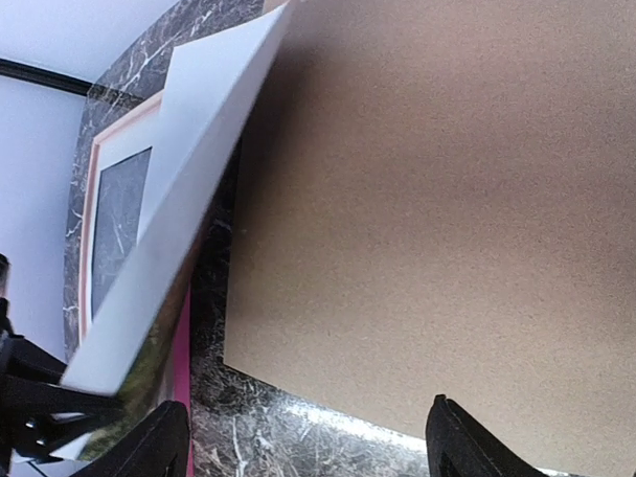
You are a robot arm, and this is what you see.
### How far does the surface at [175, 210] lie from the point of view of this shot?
Around 17.2 cm.

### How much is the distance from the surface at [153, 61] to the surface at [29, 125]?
About 45.3 cm.

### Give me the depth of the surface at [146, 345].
Its depth is about 19.0 cm.

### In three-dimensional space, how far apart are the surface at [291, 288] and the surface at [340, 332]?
About 4.9 cm.

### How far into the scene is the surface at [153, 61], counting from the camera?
Estimated at 44.6 cm.

